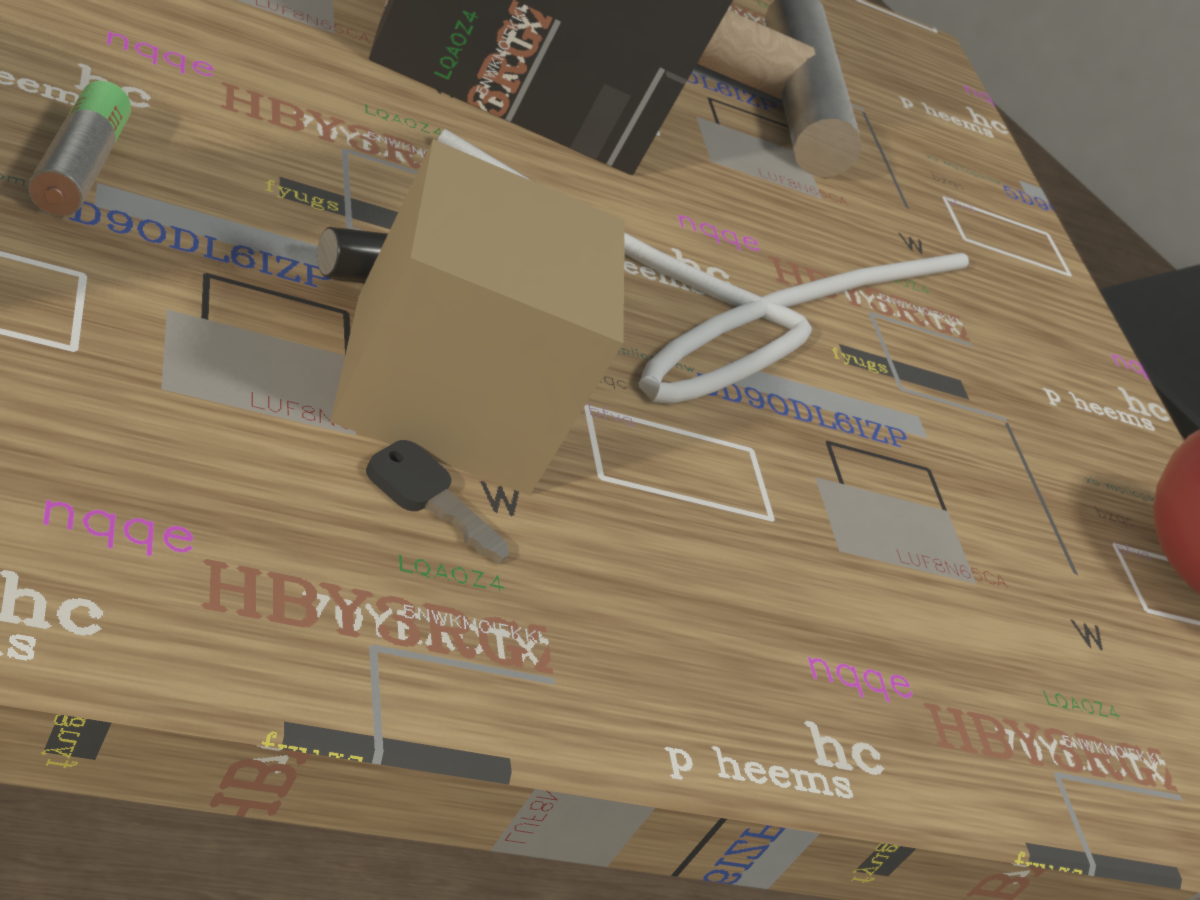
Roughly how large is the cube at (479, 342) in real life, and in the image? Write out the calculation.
Actual size ≈ 7.9 cm
Edges: (432, 456), (546, 187)
Apparent size = sqrt((546 - 432)^2 + (456 - 187)^2) = 292 px
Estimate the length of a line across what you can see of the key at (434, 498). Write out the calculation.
Actual size ≈ 4.3 cm
Edges: (381, 451), (504, 560)
Apparent size = sqrt((504 - 381)^2 + (560 - 451)^2) = 164 px
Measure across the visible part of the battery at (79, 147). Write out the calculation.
Actual size ≈ 1.4 cm
Edges: (56, 135), (104, 161)
Apparent size = sqrt((104 - 56)^2 + (161 - 135)^2) = 55 px
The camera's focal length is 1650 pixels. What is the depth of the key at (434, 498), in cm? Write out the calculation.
Depth = focal length * actual size / apparent size = 1650 * 4.3 / 164 = 43.3 cm
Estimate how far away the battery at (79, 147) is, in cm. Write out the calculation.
Depth = focal length * actual size / apparent size = 1650 * 1.4 / 55 = 42.0 cm
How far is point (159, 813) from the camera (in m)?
1.435
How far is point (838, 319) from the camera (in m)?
0.588
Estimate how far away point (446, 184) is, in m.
0.425
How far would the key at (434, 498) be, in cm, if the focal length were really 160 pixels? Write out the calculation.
Depth = focal length * actual size / apparent size = 160 * 4.3 / 164 = 4.2 cm
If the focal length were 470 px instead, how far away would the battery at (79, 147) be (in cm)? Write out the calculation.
Depth = focal length * actual size / apparent size = 470 * 1.4 / 55 = 12.0 cm
